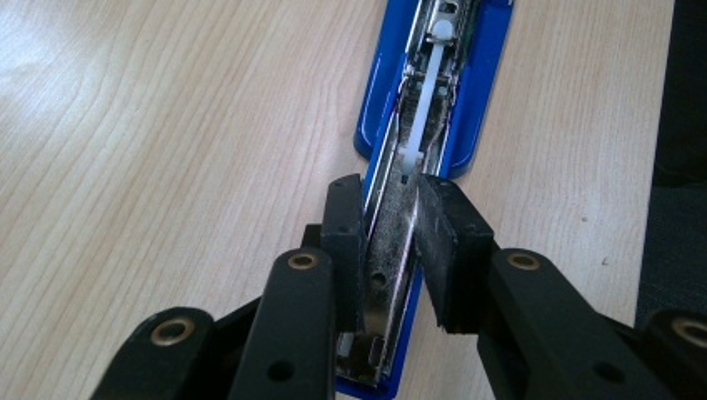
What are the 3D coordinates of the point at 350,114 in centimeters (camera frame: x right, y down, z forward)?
(-0.1, -3.8, 16.1)

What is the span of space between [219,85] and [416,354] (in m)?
0.14

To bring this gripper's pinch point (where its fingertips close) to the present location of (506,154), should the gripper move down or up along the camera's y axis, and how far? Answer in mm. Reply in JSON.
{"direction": "up", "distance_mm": 21}

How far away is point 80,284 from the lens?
0.14 meters

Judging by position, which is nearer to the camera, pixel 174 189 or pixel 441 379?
pixel 441 379

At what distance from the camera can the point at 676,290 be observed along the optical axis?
17.6 cm

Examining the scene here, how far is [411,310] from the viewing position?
9.5cm

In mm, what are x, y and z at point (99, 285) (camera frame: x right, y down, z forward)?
(-102, 34, 144)

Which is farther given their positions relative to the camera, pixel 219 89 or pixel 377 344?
pixel 219 89

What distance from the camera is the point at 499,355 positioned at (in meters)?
0.07

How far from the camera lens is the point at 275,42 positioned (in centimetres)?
17.4

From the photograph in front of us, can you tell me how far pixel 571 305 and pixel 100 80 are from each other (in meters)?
0.21

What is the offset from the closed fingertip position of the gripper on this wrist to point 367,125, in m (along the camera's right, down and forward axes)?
(-0.004, -0.032, 0.035)

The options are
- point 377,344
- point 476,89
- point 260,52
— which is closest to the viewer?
point 377,344

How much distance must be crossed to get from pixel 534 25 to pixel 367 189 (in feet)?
0.43

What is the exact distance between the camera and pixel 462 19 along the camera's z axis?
138mm

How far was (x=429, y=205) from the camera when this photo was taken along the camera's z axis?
0.295ft

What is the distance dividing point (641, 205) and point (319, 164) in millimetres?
132

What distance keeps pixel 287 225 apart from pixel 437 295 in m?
0.08

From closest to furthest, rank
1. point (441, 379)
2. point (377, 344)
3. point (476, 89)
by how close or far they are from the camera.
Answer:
point (377, 344)
point (441, 379)
point (476, 89)

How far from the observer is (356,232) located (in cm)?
7.8

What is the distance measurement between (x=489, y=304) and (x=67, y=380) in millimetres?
155

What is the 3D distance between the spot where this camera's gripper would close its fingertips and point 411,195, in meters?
0.01

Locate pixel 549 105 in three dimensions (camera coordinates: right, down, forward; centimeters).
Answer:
(8.6, -4.2, 15.8)

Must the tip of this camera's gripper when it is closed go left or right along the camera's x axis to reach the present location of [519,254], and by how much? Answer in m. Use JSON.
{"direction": "right", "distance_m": 0.024}

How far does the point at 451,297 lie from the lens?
0.254 ft
